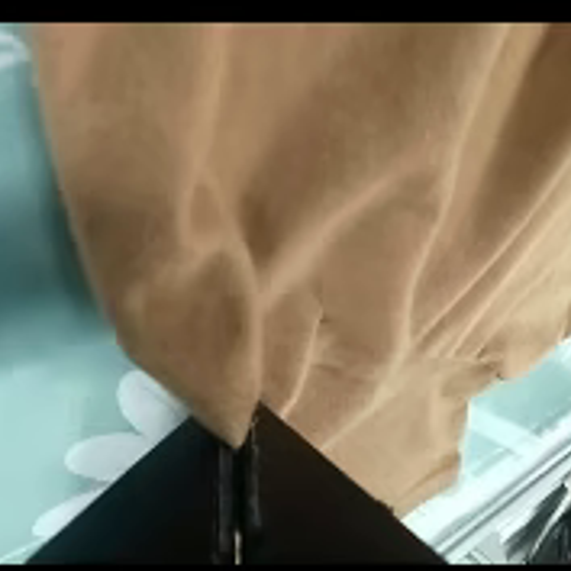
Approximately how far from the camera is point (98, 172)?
13.4 centimetres

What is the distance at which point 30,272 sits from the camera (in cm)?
14.0

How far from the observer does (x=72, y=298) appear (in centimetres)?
15.1

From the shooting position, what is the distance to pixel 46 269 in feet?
0.467

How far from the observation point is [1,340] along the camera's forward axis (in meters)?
0.144

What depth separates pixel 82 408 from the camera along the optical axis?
0.560 ft

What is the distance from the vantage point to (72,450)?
0.176 m

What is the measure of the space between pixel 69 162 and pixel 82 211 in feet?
0.034

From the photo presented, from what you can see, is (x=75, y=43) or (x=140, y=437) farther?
(x=140, y=437)

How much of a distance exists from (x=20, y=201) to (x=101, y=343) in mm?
43

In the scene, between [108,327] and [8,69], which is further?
[108,327]

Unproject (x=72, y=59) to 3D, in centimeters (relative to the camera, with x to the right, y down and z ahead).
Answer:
(-3.3, -3.5, 12.0)

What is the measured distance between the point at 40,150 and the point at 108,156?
0.037 ft

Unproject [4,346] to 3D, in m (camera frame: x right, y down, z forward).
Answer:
(-0.053, 0.012, 0.145)

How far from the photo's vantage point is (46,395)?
0.160 meters

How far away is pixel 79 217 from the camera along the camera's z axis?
5.50 inches

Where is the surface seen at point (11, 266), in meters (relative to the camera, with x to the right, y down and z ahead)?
(-0.049, -0.003, 0.136)

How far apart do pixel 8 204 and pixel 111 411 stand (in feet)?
0.216

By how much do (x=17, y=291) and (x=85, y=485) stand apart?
2.61 inches
